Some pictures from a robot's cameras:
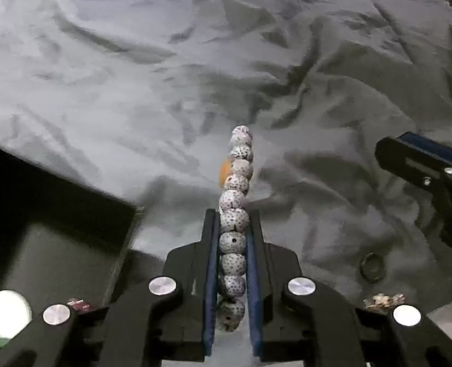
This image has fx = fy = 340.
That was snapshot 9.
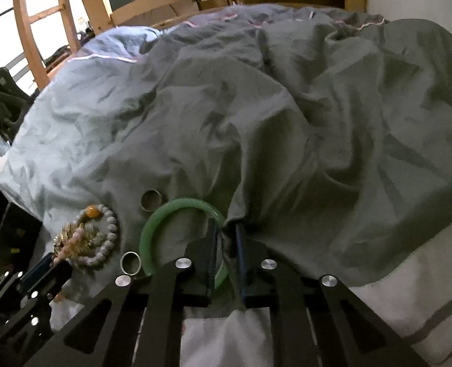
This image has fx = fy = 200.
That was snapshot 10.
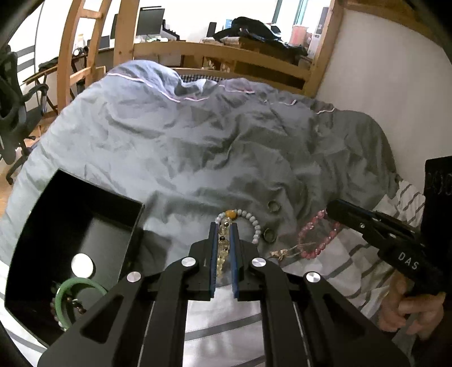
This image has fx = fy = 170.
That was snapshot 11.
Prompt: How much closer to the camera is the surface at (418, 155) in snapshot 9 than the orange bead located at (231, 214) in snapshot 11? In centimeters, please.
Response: 9 centimeters

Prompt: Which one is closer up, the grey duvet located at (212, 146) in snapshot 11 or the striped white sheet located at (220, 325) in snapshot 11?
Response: the striped white sheet

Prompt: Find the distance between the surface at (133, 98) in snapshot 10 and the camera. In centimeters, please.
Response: about 24 centimeters

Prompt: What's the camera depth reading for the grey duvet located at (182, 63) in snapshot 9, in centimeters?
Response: about 29 centimeters

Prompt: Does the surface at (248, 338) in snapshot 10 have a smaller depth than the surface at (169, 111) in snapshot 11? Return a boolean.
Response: true

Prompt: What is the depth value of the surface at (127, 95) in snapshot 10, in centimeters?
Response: about 25 centimeters

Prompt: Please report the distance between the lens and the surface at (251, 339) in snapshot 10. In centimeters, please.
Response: about 9 centimeters

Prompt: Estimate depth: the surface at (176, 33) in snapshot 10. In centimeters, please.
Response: about 29 centimeters

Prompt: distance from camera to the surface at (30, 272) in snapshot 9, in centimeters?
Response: about 18 centimeters

